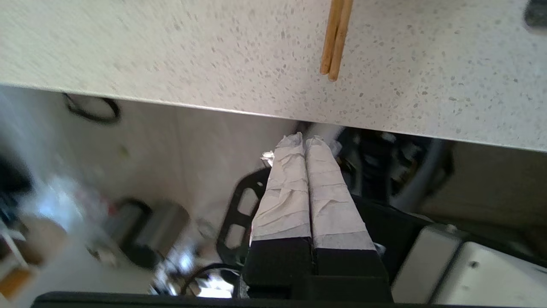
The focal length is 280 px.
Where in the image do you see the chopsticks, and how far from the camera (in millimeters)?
(335, 40), 198 millimeters

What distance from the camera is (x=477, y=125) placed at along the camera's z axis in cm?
25.7

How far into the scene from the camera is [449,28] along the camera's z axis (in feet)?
0.715

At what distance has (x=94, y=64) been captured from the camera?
27.6cm

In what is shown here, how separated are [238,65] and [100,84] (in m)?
0.151

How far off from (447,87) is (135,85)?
0.295 metres

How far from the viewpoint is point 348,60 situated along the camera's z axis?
9.49 inches

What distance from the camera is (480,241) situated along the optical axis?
36.6 cm

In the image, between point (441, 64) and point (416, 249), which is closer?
point (441, 64)

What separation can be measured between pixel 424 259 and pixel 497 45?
26.2 centimetres

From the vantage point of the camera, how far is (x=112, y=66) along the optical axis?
10.80 inches

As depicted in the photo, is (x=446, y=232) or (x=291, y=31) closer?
(x=291, y=31)

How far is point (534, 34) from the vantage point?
0.212 meters

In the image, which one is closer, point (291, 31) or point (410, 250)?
point (291, 31)

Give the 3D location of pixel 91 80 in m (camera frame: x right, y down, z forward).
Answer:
(-0.189, -0.080, 0.286)

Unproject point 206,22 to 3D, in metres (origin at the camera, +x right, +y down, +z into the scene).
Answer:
(-0.059, -0.117, 0.240)

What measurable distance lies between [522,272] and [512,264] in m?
0.013

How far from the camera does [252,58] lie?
9.87 inches
